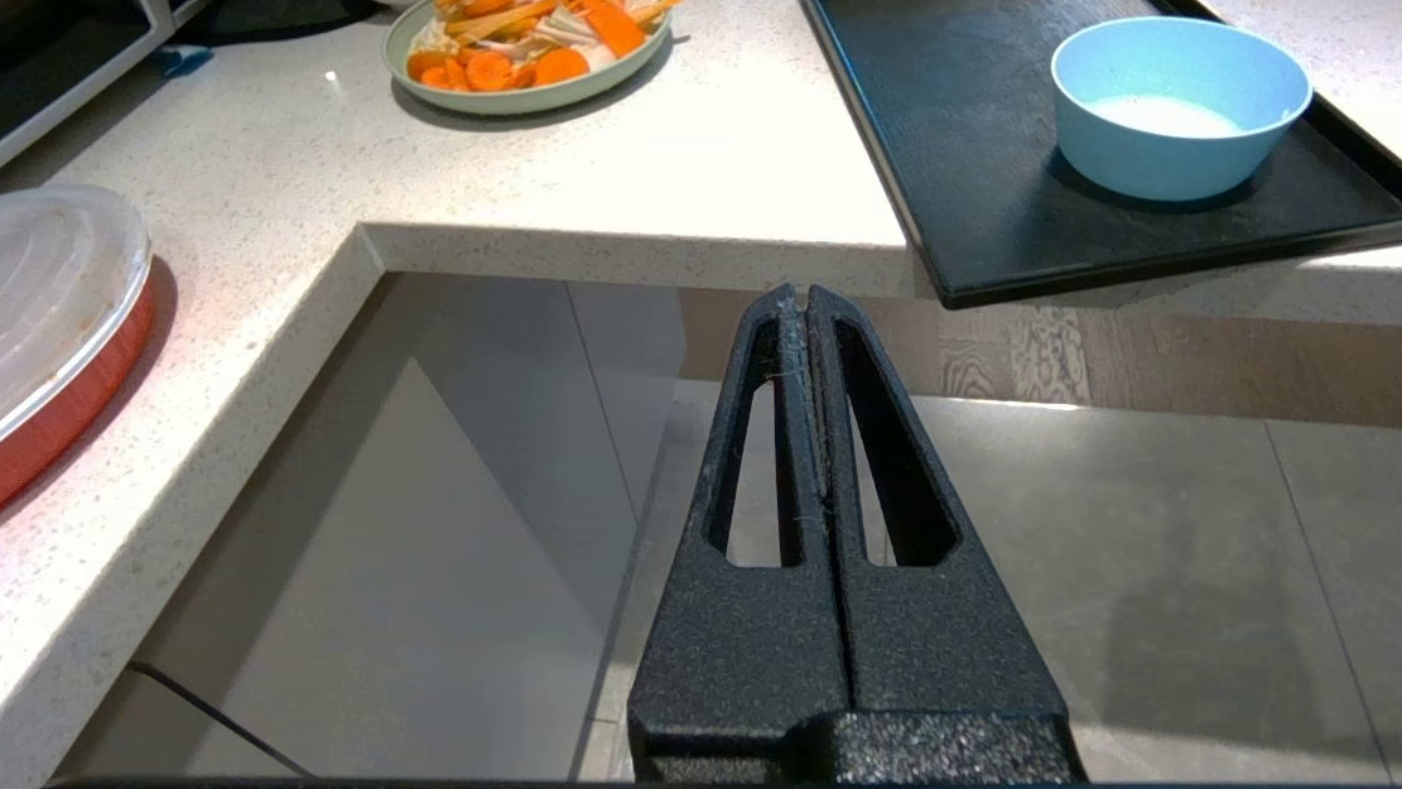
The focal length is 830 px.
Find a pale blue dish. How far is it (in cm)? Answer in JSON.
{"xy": [1181, 95], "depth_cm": 45.6}
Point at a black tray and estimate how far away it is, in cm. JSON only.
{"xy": [947, 22], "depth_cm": 56.1}
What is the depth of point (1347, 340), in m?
1.403
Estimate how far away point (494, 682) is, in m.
0.709
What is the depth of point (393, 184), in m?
0.477
